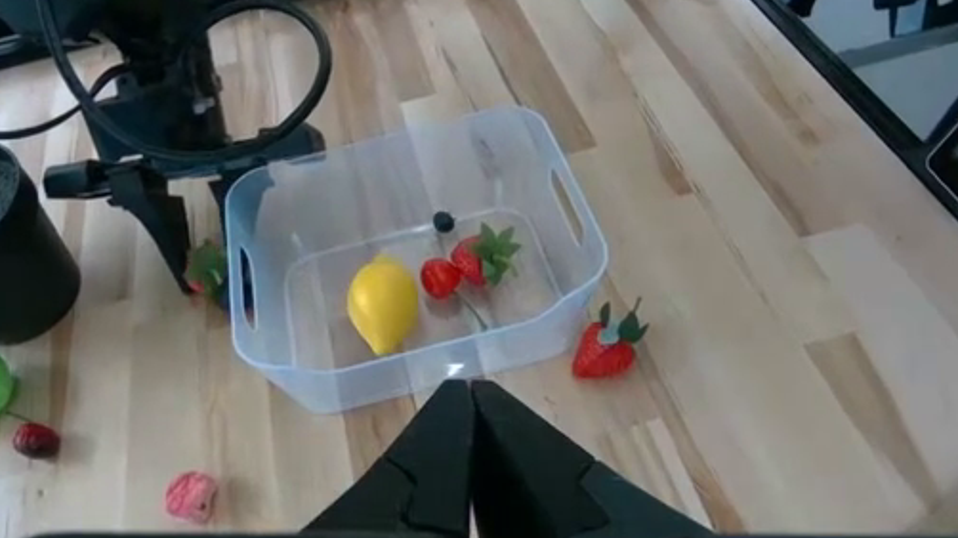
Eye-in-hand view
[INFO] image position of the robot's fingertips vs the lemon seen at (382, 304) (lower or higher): lower
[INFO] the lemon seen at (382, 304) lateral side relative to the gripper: left
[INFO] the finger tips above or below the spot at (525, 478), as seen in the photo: above
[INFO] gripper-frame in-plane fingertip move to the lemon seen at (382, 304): 3.4 cm to the left, 6.6 cm down
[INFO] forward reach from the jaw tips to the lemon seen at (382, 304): 24.0 cm
